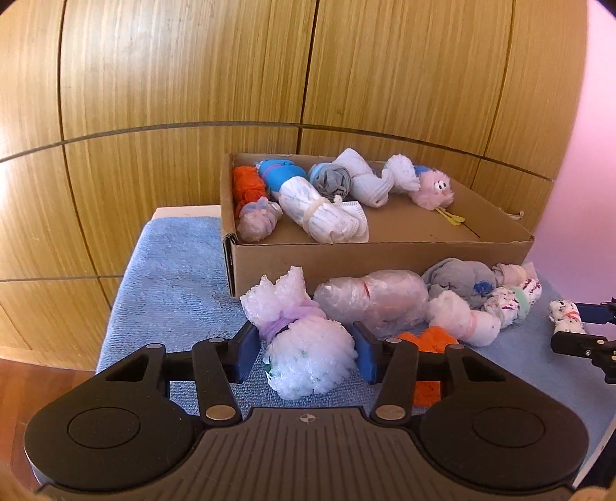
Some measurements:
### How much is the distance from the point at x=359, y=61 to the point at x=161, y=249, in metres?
0.326 metres

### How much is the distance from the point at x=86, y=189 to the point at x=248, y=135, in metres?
0.252 metres

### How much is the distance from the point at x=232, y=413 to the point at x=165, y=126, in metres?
0.364 metres

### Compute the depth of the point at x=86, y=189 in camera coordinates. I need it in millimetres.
317 millimetres

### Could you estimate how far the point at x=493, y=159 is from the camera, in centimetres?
45.2 centimetres

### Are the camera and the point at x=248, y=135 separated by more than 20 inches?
No

